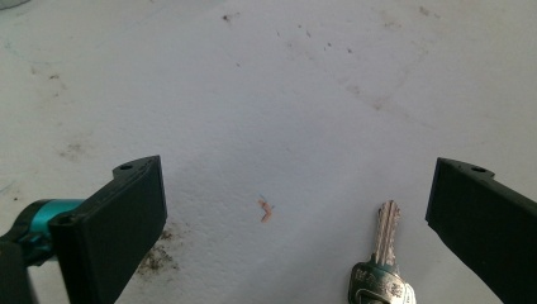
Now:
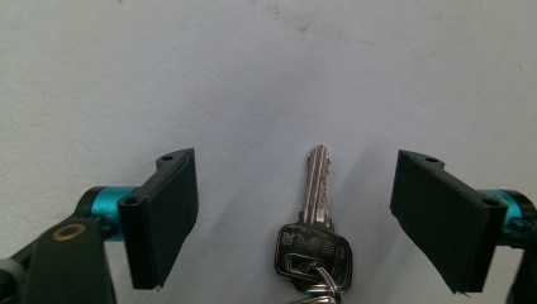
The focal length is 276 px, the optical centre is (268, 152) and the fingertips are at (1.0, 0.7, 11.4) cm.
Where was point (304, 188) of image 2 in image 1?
[375, 234]
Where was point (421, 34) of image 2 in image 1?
[473, 126]
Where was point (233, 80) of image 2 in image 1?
[319, 136]
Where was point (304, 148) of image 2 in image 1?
[374, 202]
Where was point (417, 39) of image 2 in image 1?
[470, 130]
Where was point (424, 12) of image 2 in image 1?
[475, 110]
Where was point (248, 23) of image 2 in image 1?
[335, 96]
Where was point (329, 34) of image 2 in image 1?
[398, 115]
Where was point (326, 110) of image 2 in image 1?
[394, 173]
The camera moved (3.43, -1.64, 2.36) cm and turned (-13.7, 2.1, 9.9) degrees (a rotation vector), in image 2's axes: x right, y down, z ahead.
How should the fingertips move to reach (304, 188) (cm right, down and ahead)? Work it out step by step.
Match in image 1: (375, 234)
Lens distortion: small
With the camera's turn undone = (375, 234) rotated by (13.7, -2.1, -9.9) degrees = (367, 148)
Parallax in x = 367 − 304 = 63 px
Pixels from centre = 367 − 268 = 99 px
Depth = (focal length × move right − pixels from centre × move ahead) / parallax = (276 × 3.43 − 99 × 2.36) / 63 = (946.68 − 233.64) / 63 = 713.04 / 63 = 11.3 cm
Right of the camera = (x − centre x) × depth / focal length = (304 − 268) × 11.3 / 276 = 1.5 cm
Down from the camera = (y − centre y) × depth / focal length = (188 − 152) × 11.3 / 276 = 1.5 cm
From the fingertips = (right, down, depth) − fingertips = (1.5, 1.5, 11.3) − (1.0, 0.7, 11.4) = (0.5, 0.8, -0.1) cm
Between the fingers? yes
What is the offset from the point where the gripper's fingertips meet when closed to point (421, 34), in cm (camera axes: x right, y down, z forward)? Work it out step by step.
Match in image 1: (473, 126)
Lens distortion: small
With the camera's turn undone = (473, 126) rotated by (13.7, -2.1, -9.9) degrees = (457, 22)
Parallax in x = 457 − 421 = 36 px
Pixels from centre = 457 − 268 = 189 px
Depth = (focal length × move right − pixels from centre × move ahead) / parallax = (276 × 3.43 − 189 × 2.36) / 36 = (946.68 − 446.04) / 36 = 500.64 / 36 = 13.9 cm
Right of the camera = (x − centre x) × depth / focal length = (421 − 268) × 13.9 / 276 = 7.7 cm
Down from the camera = (y − centre y) × depth / focal length = (34 − 152) × 13.9 / 276 = -5.9 cm
From the fingertips = (right, down, depth) − fingertips = (7.7, -5.9, 13.9) − (1.0, 0.7, 11.4) = (6.7, -6.6, 2.5) cm
Between the fingers? no
